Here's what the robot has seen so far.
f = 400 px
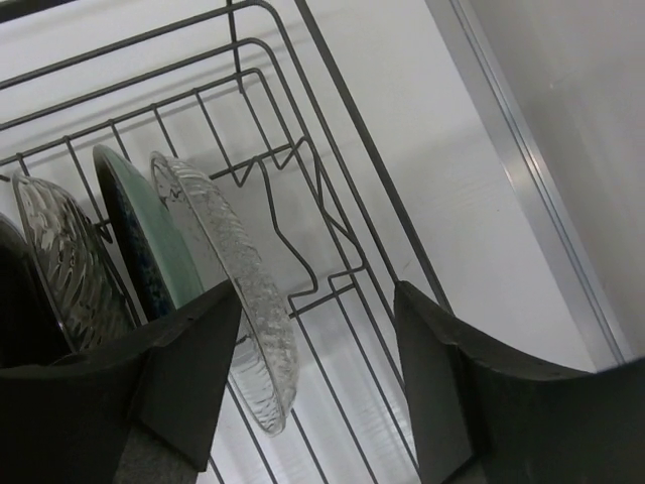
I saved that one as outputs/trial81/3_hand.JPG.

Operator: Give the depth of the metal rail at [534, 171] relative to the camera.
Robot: Around 33.8 cm.
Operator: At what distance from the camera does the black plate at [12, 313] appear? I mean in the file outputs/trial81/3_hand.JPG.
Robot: Around 14.7 cm.
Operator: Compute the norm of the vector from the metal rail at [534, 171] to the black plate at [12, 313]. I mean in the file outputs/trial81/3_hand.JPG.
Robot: Around 36.1 cm.
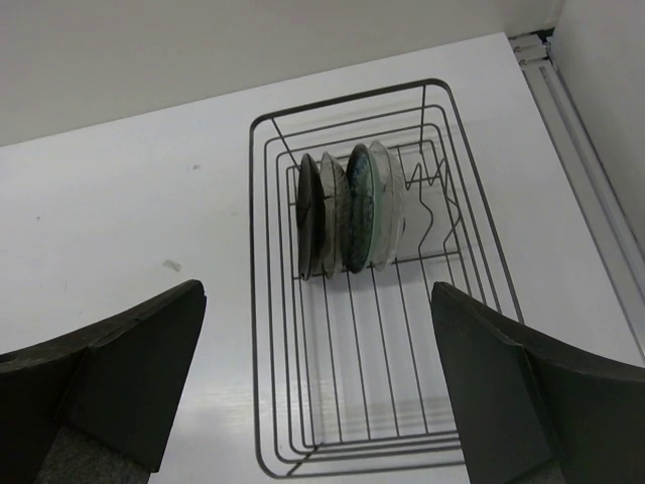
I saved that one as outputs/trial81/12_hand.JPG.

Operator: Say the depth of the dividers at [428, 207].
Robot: Around 52.5 cm.
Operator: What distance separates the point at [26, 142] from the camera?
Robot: Around 73.6 cm.
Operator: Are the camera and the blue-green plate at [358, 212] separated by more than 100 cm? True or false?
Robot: False.
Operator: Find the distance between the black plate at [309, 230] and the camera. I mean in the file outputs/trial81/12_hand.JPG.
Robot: Around 41.0 cm.
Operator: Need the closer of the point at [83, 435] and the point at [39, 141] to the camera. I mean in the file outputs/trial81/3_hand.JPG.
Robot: The point at [83, 435].
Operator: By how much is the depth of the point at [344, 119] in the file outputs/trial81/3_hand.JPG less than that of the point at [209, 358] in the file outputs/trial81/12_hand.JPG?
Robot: 18.9 cm.
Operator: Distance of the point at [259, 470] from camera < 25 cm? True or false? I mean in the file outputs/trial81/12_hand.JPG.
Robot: False.
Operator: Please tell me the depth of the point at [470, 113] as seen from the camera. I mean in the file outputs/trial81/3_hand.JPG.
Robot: Around 32.6 cm.
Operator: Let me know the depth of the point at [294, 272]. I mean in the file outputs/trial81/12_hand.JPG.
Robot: Around 52.5 cm.
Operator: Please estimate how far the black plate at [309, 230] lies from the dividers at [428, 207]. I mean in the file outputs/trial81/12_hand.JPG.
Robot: Around 19.3 cm.
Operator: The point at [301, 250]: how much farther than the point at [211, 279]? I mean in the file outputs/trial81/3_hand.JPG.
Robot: Around 13.5 cm.
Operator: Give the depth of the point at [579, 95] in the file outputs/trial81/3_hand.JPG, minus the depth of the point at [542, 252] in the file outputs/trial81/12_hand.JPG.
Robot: -15.6 cm.
